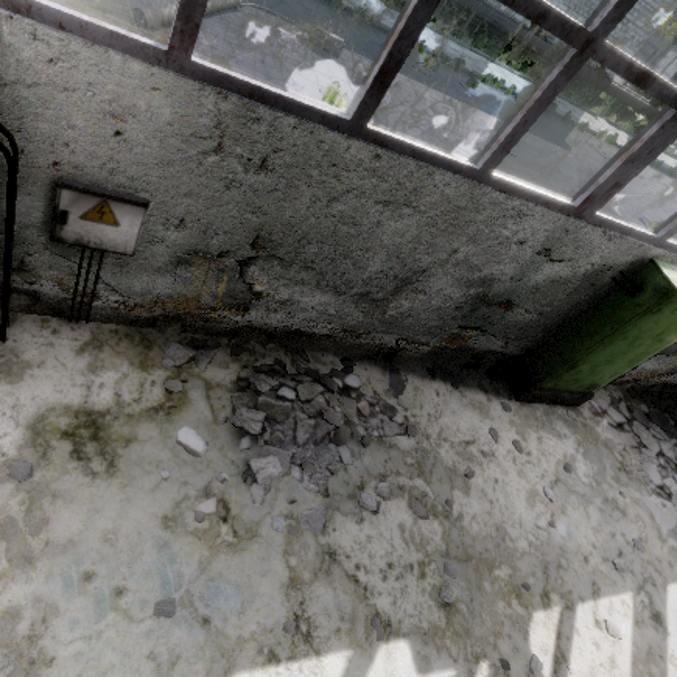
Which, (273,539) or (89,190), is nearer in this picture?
(89,190)

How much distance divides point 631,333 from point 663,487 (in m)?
2.95

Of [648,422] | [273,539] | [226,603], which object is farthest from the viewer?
[648,422]

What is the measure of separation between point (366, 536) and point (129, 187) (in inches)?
145

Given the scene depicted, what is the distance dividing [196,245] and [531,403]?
5.43 meters

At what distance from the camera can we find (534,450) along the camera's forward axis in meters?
6.80

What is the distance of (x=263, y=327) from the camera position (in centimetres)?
536

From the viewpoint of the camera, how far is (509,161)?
14.3 meters

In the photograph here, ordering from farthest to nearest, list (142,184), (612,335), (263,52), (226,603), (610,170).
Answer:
(263,52) → (612,335) → (610,170) → (226,603) → (142,184)

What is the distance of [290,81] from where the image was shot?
10387 millimetres

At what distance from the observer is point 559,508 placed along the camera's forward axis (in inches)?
250

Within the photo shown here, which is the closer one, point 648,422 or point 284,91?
point 284,91

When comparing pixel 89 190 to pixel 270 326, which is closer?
pixel 89 190

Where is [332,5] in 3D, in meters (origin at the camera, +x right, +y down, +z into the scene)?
(-0.22, -10.53, 15.29)

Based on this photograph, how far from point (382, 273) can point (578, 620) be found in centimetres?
418

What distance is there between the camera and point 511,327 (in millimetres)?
6517

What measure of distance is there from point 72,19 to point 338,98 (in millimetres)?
8605

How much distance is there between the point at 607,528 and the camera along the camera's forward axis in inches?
259

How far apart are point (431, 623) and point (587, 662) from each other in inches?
73.4

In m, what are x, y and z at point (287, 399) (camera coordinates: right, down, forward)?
(-0.52, 0.59, 4.98)

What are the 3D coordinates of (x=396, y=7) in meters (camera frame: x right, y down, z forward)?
(2.19, -12.84, 18.84)

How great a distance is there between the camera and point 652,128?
14.4ft

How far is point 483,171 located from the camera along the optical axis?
4.30 meters
